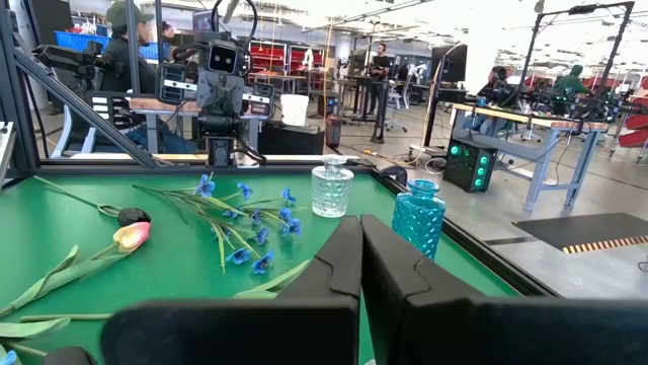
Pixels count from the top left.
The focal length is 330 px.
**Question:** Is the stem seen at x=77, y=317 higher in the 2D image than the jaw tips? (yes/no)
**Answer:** No.

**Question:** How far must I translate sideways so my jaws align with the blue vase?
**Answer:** Right by 91 mm.

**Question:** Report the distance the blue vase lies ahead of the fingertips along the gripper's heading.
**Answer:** ~208 mm.

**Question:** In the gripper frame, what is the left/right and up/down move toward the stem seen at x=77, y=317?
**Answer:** Left by 241 mm, down by 173 mm.

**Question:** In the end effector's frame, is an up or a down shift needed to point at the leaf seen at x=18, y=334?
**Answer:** Down.

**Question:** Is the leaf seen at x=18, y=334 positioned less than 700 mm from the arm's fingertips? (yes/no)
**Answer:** Yes.

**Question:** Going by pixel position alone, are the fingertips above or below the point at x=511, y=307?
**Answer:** Above.

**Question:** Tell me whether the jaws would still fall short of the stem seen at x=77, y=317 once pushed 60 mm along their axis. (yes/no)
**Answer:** Yes.

